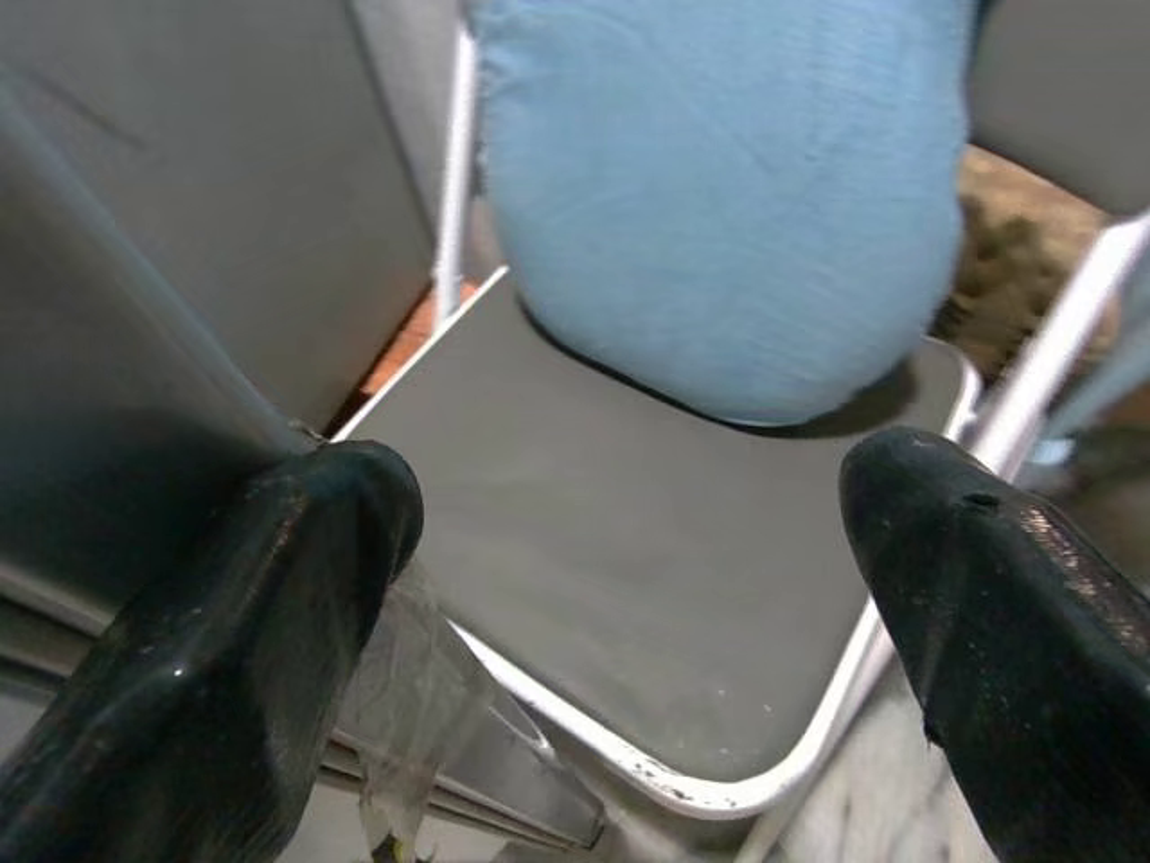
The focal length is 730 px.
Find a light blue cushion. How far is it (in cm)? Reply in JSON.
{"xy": [721, 175], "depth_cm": 37.7}
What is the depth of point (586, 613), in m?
0.453
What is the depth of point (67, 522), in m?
0.065
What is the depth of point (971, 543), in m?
0.073
